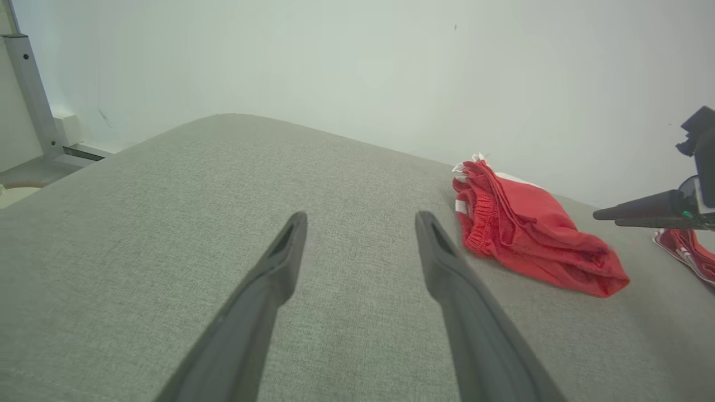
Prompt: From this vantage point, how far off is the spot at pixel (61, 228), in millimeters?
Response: 219 millimeters

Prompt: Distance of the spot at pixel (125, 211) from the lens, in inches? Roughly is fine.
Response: 10 inches

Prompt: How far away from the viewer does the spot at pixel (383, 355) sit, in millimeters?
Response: 192 millimeters

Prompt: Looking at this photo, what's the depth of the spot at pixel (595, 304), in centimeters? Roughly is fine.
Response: 27 centimeters

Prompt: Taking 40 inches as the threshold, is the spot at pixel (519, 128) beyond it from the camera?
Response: Nope

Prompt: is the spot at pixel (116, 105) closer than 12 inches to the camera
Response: Nope

